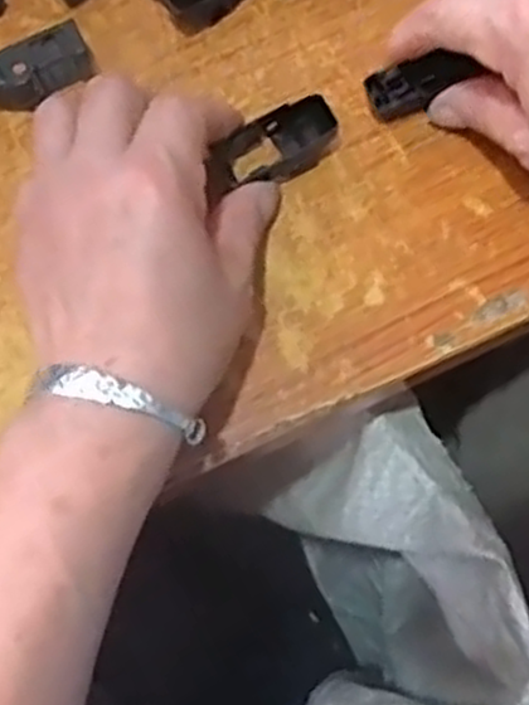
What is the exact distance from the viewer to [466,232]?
0.380 metres

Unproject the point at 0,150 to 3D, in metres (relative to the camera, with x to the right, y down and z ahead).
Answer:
(-0.110, -0.084, 0.391)

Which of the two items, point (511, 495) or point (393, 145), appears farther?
point (511, 495)

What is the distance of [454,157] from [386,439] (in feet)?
0.400

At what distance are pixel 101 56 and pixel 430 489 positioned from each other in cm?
23.0

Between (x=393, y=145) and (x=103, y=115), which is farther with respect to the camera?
(x=393, y=145)

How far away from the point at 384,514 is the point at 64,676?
0.593ft

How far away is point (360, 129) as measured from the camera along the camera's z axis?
0.392 metres

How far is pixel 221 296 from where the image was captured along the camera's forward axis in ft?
1.049

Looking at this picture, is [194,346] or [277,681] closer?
[194,346]

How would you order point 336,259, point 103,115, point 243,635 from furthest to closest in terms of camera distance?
point 243,635 > point 336,259 > point 103,115

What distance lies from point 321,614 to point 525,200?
1.571 ft

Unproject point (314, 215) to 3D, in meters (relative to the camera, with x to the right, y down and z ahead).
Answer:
(0.020, -0.055, 0.382)

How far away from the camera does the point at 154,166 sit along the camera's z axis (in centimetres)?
31.1

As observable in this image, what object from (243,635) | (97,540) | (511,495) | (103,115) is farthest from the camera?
(243,635)

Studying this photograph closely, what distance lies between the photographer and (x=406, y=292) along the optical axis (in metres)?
0.372

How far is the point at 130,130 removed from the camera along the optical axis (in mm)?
334

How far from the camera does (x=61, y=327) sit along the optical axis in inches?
12.42

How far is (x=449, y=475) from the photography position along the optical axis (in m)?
0.409

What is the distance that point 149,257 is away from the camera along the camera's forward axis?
305 mm

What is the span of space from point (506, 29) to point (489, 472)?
21.1 cm

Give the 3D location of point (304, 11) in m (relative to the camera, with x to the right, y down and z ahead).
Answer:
(0.017, -0.147, 0.409)
